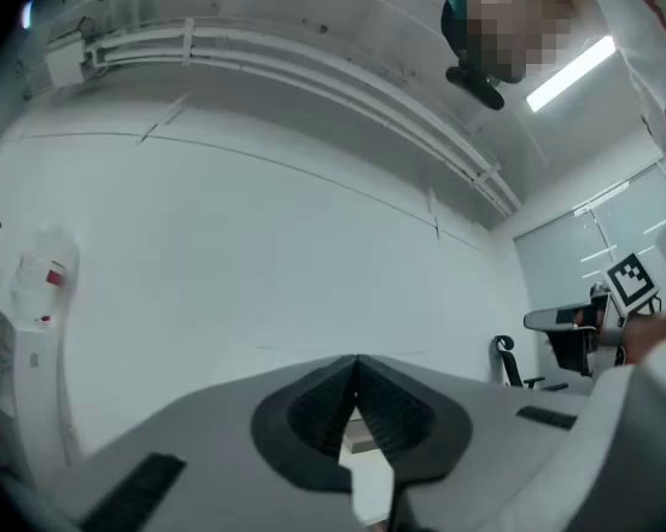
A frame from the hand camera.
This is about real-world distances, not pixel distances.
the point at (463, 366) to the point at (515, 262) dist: 171.4 centimetres
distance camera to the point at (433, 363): 99.1 centimetres
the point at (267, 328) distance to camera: 74.9 centimetres
